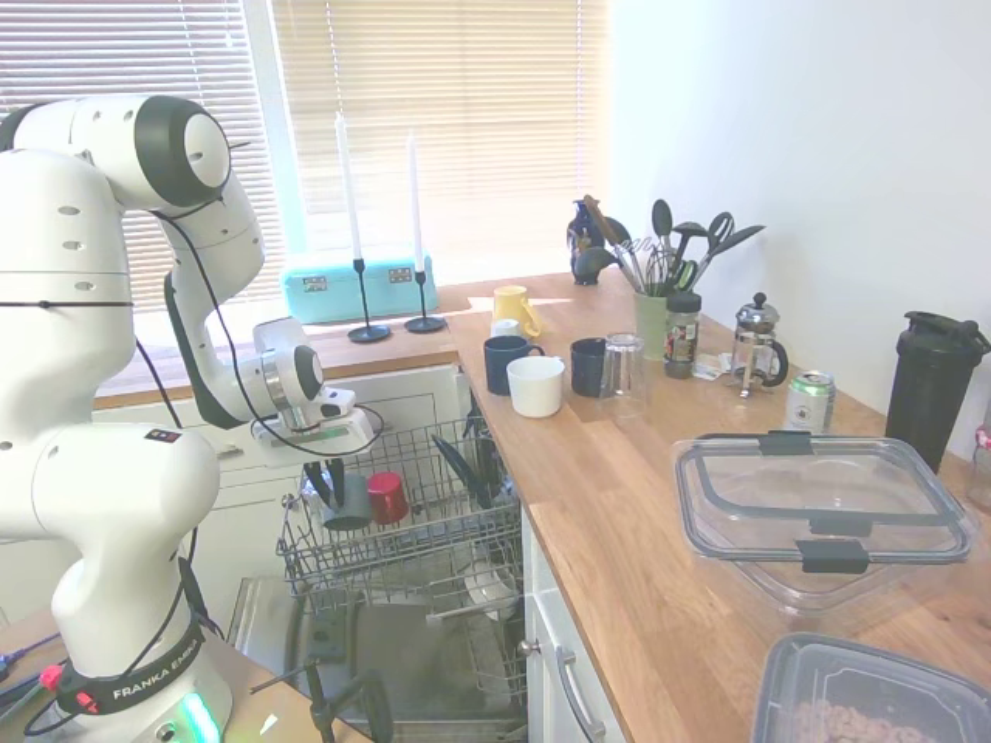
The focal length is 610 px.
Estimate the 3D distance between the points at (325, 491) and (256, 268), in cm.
46.4
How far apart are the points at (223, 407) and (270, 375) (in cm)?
7.9
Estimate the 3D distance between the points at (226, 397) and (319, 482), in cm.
27.0
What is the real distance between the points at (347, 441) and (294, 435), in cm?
9.3
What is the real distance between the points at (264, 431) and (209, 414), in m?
0.176
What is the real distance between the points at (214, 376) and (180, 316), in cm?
11.0
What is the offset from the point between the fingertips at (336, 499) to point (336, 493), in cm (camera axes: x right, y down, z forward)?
0.5, -1.5, -1.8
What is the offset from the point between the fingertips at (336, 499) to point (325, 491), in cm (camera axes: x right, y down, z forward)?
-1.5, -1.7, -1.7
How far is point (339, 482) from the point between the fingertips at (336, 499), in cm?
3.9
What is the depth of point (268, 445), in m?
1.052
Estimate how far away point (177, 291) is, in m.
0.769
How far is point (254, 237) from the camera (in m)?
0.754
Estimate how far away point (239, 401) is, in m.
0.879
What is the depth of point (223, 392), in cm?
87.0
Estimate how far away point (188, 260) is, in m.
0.738
